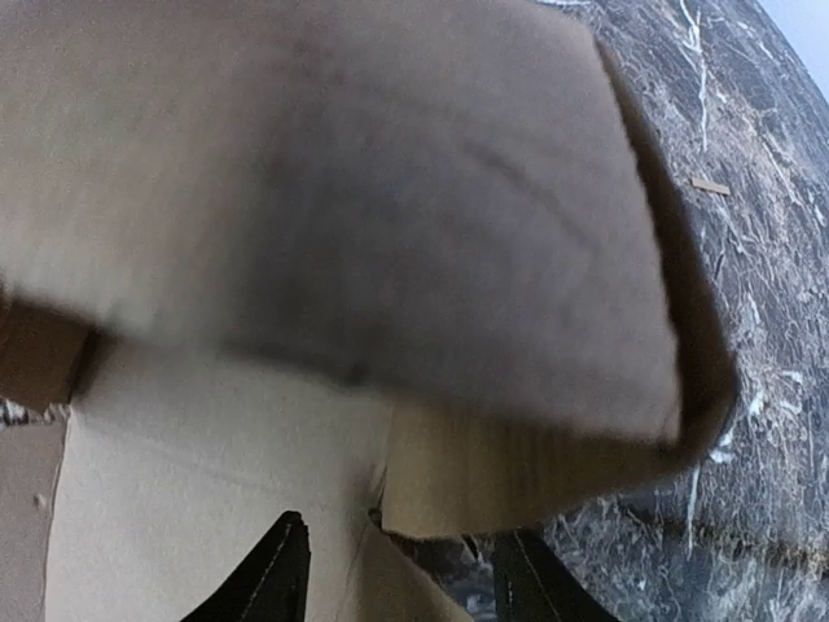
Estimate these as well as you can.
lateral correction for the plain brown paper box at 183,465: Left.
